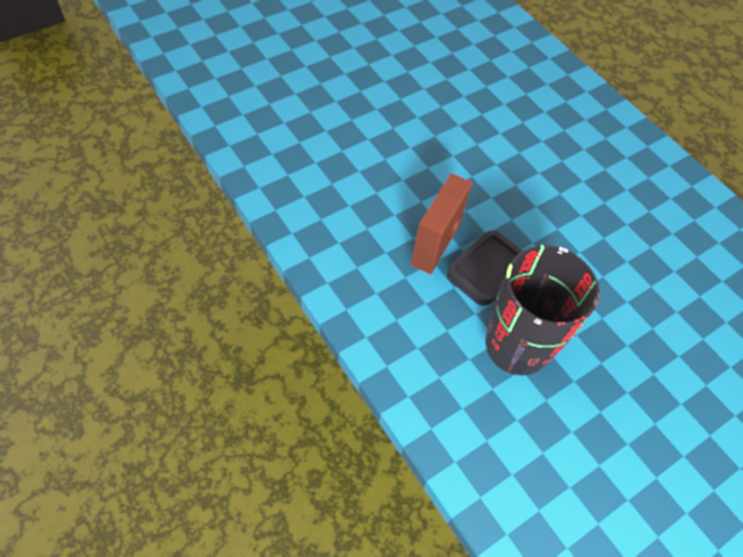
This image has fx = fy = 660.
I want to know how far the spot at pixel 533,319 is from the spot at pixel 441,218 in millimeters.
172 millimetres

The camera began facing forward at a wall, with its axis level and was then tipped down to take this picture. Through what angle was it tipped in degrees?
58 deg

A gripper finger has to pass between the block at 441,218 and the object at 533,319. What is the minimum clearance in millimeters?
87 millimetres

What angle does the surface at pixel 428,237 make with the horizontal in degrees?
90 deg

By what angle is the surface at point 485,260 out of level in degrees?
0 deg

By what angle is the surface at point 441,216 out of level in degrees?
0 deg

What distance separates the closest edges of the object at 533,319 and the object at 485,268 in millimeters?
20 millimetres

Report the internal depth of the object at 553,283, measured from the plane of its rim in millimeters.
131 millimetres

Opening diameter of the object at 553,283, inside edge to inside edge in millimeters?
84 millimetres

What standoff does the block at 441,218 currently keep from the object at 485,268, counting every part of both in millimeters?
15 millimetres

